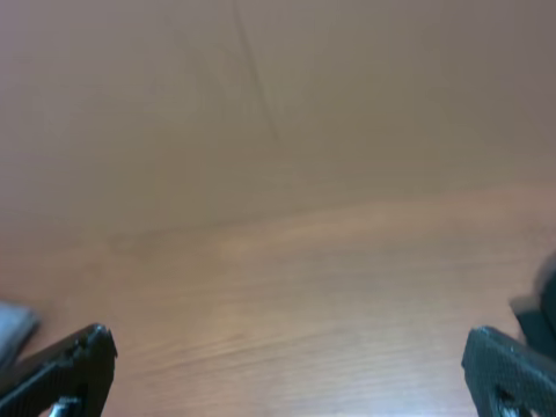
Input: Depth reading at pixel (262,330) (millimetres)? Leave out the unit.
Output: 586
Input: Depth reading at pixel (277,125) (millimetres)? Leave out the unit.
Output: 599
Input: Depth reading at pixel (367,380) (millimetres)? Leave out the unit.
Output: 492
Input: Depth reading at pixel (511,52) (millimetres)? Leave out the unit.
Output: 499
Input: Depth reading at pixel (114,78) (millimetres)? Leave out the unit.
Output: 552
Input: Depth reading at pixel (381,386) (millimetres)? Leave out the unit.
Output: 482
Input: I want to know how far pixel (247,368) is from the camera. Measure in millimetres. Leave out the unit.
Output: 550
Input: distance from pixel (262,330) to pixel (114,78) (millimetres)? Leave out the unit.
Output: 439
